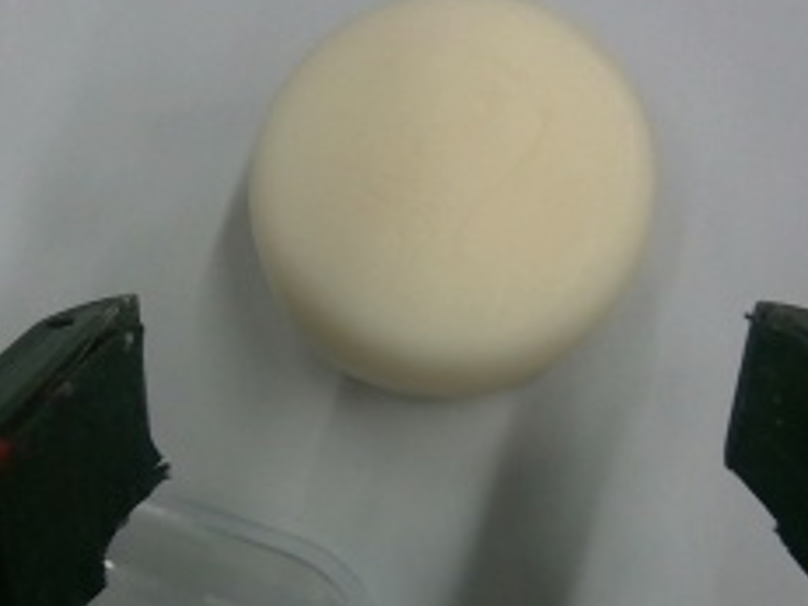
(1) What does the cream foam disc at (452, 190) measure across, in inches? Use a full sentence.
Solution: The cream foam disc at (452, 190) has a width of 2.5 in.
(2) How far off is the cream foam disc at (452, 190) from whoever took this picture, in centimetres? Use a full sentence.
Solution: The camera is separated from the cream foam disc at (452, 190) by 11.4 cm.
